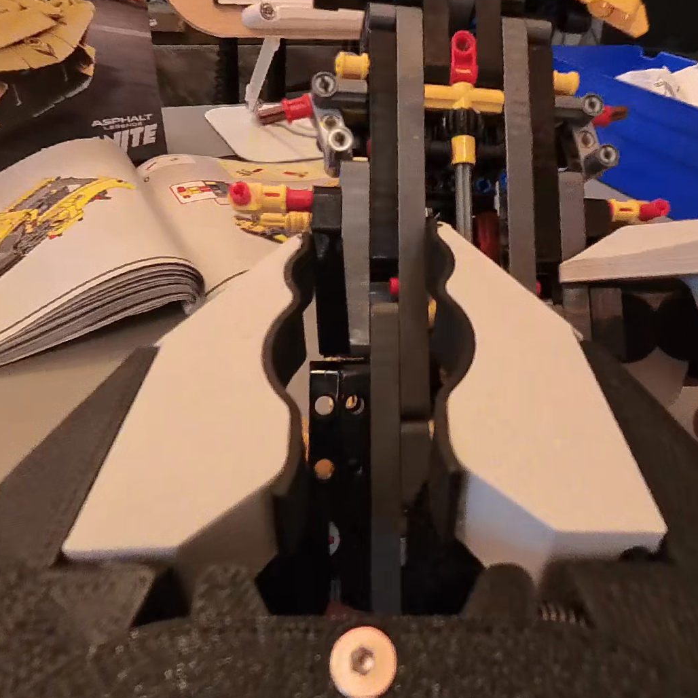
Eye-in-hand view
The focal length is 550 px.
distance camera to the surface at x=675, y=544	6.5 cm
farther-by the surface at x=348, y=468 vs the surface at x=288, y=424	5.9 cm
range to the surface at x=108, y=74	42.9 cm
the surface at x=133, y=342 distance to camera	31.0 cm
range the surface at x=288, y=424 to the surface at x=133, y=342	25.4 cm
measured depth of the surface at x=107, y=252	30.4 cm
